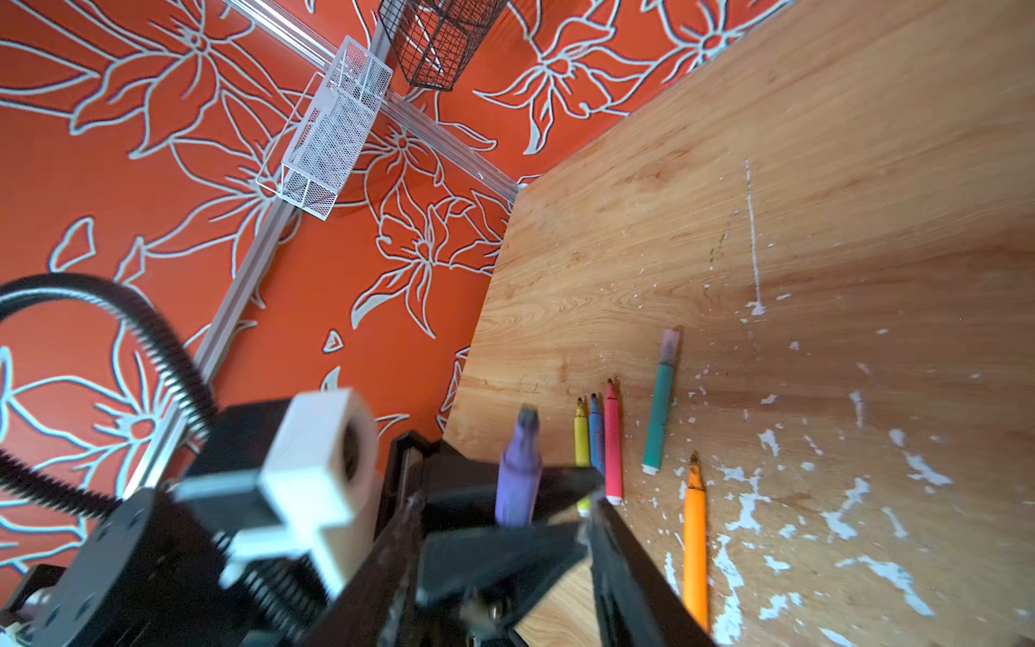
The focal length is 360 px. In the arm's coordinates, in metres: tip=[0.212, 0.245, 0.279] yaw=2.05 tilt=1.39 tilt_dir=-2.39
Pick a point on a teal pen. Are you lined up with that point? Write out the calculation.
Teal pen: at (659, 413)
Where the gripper would land if lowered straight down: (887, 606)
Offset right in the picture ≈ -0.086 m
Offset up in the picture ≈ 0.148 m
Picture right, in the arm's axes = (cos(yaw), sin(yaw)) = (cos(2.05), sin(2.05)) = (-0.461, 0.887)
Picture up, in the arm's axes = (-sin(yaw), cos(yaw)) = (-0.887, -0.461)
Move = offset right × picture right + offset up × picture up = -0.086 × (-0.461, 0.887) + 0.148 × (-0.887, -0.461) = (-0.092, -0.145) m
Target = tip + move = (0.212, 0.245) + (-0.092, -0.145) = (0.120, 0.100) m
Length of the move = √((-0.092)² + (-0.145)²) = 0.172 m
Lined up (within 0.02 m)? 0.172 ≥ 0.02, so no
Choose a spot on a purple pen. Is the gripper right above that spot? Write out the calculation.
Purple pen: at (518, 475)
Where the gripper would land if lowered straight down: (887, 606)
Offset right in the picture ≈ -0.014 m
Offset up in the picture ≈ 0.020 m
Picture right, in the arm's axes = (cos(yaw), sin(yaw)) = (cos(2.05), sin(2.05)) = (-0.461, 0.887)
Picture up, in the arm's axes = (-sin(yaw), cos(yaw)) = (-0.887, -0.461)
Move = offset right × picture right + offset up × picture up = -0.014 × (-0.461, 0.887) + 0.020 × (-0.887, -0.461) = (-0.011, -0.022) m
Target = tip + move = (0.212, 0.245) + (-0.011, -0.022) = (0.201, 0.223) m
Length of the move = √((-0.011)² + (-0.022)²) = 0.025 m
Lined up (within 0.02 m)? 0.025 ≥ 0.02, so no
